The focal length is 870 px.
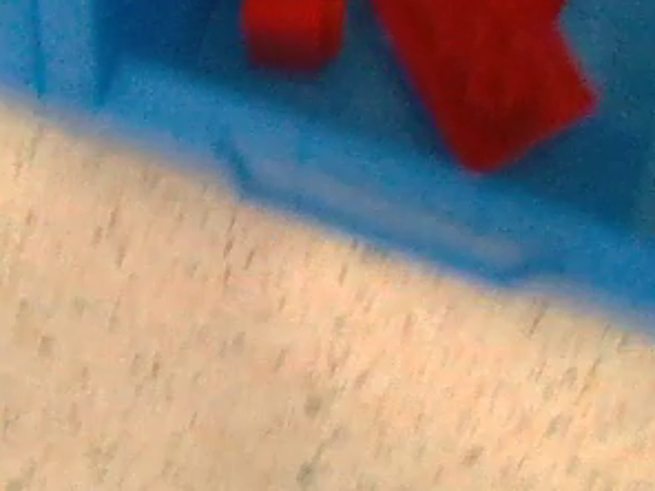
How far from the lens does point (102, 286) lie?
0.23 metres

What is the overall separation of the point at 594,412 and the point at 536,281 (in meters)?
0.06

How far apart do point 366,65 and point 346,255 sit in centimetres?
5.2

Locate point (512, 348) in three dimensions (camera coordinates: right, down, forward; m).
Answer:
(0.049, 0.028, 0.231)

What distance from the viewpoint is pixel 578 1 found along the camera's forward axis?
0.800 ft

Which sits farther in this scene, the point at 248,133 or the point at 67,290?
the point at 67,290

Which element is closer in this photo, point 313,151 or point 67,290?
point 313,151

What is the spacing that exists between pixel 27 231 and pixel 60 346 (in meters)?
0.03

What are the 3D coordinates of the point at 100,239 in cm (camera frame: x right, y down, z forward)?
(-6.2, -0.1, 23.5)

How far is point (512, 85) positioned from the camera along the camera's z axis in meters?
0.22

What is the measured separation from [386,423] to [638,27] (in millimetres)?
127

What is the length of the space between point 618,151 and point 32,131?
16.0cm

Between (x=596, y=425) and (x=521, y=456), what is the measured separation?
0.071 feet

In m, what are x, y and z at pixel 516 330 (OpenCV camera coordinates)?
(0.050, 0.023, 0.232)

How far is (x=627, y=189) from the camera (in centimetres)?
23.5

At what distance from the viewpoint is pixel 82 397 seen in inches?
8.97

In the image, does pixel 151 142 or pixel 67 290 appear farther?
pixel 67 290

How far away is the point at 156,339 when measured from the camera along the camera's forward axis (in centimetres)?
23.0

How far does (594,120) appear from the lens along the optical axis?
0.24 m

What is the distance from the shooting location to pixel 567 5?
0.24 metres

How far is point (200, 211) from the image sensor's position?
237 millimetres
